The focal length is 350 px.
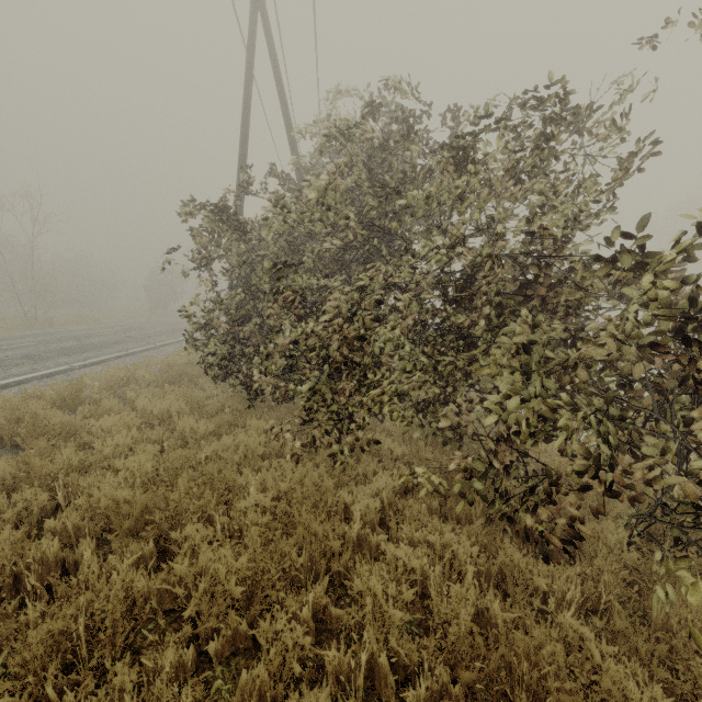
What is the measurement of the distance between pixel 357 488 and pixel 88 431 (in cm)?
489

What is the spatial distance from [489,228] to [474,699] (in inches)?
153

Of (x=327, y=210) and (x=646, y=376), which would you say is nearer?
(x=646, y=376)

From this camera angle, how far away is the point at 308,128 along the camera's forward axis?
285 inches

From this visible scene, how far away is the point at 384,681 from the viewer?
2.43 meters

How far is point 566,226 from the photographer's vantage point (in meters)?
3.87

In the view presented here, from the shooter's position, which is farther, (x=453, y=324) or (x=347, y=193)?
(x=347, y=193)

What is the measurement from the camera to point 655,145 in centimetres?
358

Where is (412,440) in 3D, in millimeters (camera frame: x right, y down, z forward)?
(1155, 1666, 6543)

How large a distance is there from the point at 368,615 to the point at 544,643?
119 centimetres

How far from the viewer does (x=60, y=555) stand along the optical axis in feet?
11.0

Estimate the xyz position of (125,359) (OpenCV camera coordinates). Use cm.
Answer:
(-830, 30, 1293)

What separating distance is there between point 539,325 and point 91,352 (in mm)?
14765

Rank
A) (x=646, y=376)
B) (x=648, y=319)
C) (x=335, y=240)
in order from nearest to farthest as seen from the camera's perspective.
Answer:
(x=648, y=319) → (x=646, y=376) → (x=335, y=240)

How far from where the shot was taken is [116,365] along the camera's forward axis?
11.1 metres

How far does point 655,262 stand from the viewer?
298cm

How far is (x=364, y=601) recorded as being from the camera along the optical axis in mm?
2807

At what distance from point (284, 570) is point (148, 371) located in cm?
800

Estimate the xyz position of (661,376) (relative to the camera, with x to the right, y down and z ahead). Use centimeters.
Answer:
(285, 24, 322)

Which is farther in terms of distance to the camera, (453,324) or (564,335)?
(453,324)

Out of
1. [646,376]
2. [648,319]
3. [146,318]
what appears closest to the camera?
[648,319]

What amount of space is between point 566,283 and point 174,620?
4.88 meters

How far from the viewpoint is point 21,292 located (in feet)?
109
